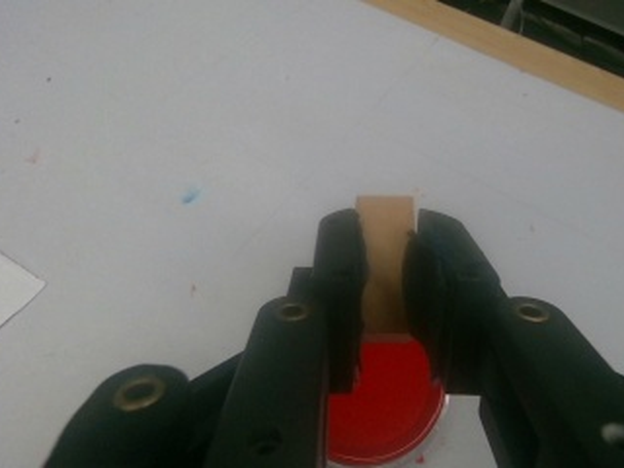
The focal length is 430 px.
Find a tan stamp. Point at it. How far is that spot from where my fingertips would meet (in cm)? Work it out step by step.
Where the fingertips would meet: pixel (385, 258), depth ≈ 11.2 cm
Tan stamp: pixel (387, 256), depth ≈ 9.7 cm
Forward = object depth - fingertip depth = 9.7 - 11.2 = -1.5 cm
Right of the fingertips ≈ -0.1 cm
Down from the fingertips ≈ -0.1 cm
Total distance = sqrt(forward^2 + right^2 + down^2) = sqrt((-1.5)^2 + (-0.1)^2 + (-0.1)^2) = 1.5 cm
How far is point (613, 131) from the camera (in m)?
0.330
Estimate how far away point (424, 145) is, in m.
0.293
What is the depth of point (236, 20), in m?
0.352
